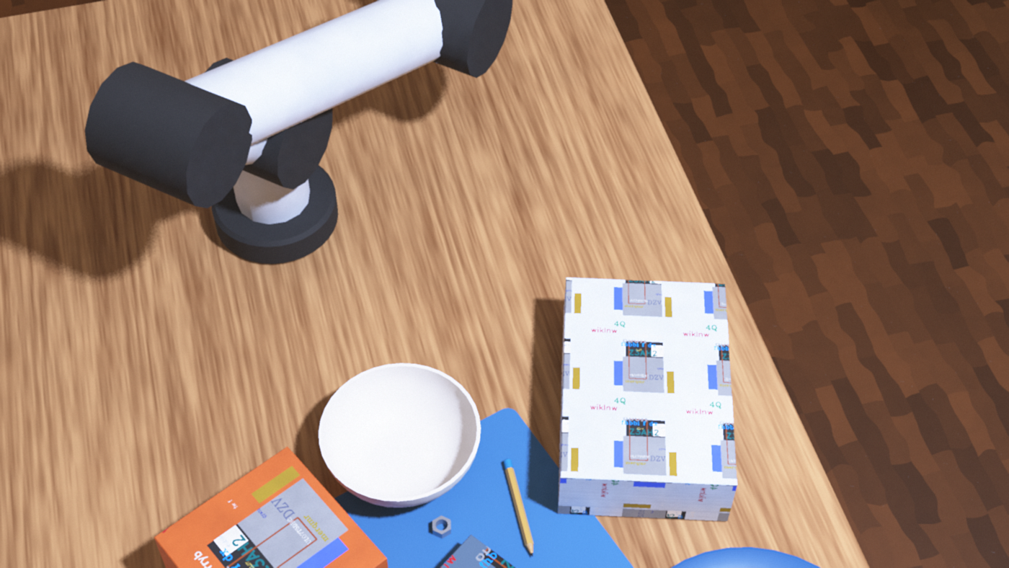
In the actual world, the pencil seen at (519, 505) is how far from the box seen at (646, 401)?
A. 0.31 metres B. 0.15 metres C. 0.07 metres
B. 0.15 metres
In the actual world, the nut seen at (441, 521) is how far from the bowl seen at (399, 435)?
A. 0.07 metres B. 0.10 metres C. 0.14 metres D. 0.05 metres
B. 0.10 metres
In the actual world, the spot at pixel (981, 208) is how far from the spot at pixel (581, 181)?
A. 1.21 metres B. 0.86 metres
A. 1.21 metres
